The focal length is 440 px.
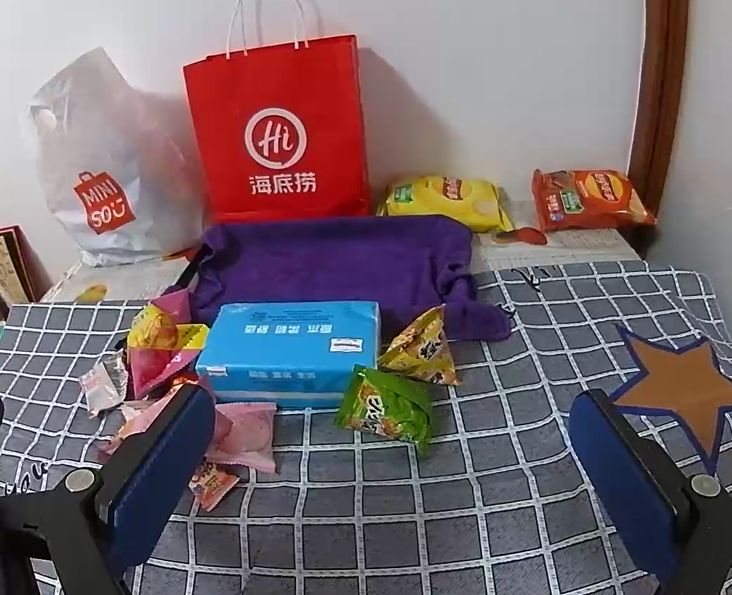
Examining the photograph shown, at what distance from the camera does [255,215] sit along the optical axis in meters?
0.605

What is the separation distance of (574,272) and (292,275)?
1.155ft

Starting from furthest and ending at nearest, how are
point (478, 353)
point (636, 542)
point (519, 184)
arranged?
point (519, 184) → point (478, 353) → point (636, 542)

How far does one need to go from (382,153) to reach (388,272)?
228 mm

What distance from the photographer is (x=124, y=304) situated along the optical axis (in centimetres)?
50.3

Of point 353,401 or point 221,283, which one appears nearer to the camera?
point 353,401

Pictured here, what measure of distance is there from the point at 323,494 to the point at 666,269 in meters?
0.506

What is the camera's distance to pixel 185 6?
495mm

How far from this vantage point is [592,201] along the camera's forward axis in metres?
0.587

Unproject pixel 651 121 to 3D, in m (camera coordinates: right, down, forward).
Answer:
(0.460, -0.278, 0.551)

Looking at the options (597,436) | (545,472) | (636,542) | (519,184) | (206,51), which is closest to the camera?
(636,542)

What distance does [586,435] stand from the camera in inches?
3.86

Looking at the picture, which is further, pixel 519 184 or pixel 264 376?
pixel 519 184

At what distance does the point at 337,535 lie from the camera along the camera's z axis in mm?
270

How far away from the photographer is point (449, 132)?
62.5cm

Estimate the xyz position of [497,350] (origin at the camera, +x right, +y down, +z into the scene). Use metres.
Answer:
(0.129, 0.054, 0.412)

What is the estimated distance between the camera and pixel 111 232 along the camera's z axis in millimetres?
572

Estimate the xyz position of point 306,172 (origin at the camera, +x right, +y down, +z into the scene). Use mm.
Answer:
(-81, -165, 561)

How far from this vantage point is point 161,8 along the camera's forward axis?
49.3 centimetres

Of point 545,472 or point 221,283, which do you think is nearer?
point 545,472

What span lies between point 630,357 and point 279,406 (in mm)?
344

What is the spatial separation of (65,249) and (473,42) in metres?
0.893

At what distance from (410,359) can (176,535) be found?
0.776ft
